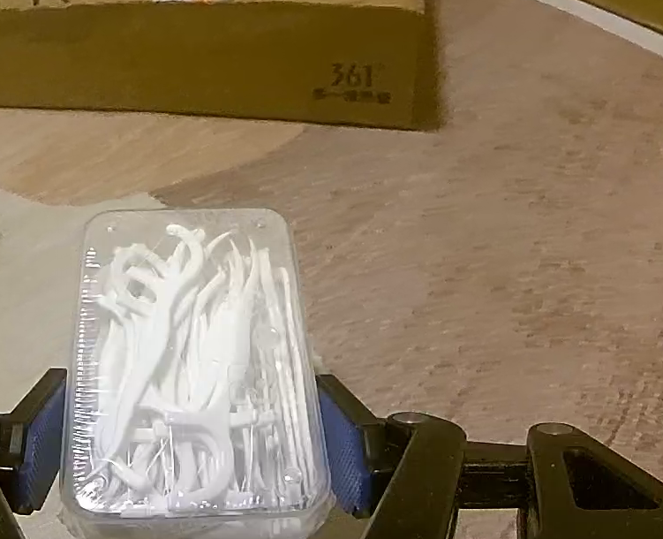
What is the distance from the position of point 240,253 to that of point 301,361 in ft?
0.102

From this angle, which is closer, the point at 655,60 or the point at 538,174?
the point at 538,174

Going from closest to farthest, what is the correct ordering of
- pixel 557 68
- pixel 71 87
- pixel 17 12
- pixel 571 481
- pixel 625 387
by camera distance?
pixel 571 481, pixel 625 387, pixel 17 12, pixel 71 87, pixel 557 68

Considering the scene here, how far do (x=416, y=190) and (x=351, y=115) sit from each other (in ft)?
0.180

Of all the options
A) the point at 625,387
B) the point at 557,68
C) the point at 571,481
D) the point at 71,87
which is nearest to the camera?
the point at 571,481

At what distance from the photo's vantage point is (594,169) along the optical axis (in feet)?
1.016

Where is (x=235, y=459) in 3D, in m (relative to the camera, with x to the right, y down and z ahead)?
(-0.017, 0.036, 0.120)

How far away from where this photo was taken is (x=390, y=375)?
233mm

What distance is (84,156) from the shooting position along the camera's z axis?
0.310 metres

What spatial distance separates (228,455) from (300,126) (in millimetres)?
233

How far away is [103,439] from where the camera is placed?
0.387ft

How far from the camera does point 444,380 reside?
9.10 inches

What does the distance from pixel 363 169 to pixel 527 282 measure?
0.312 feet

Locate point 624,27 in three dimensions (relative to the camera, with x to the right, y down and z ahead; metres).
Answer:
(0.215, -0.163, 0.415)

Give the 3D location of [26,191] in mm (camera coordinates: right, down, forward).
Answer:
(-145, -37, 291)

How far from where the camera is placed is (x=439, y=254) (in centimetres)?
27.2

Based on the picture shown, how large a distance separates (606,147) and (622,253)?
0.077 metres

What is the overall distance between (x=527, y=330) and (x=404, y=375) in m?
0.053

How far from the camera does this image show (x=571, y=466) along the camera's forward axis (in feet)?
0.278

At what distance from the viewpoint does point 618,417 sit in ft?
0.710

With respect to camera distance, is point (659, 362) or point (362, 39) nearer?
point (659, 362)

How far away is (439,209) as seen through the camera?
29.0 centimetres

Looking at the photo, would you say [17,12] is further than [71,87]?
No
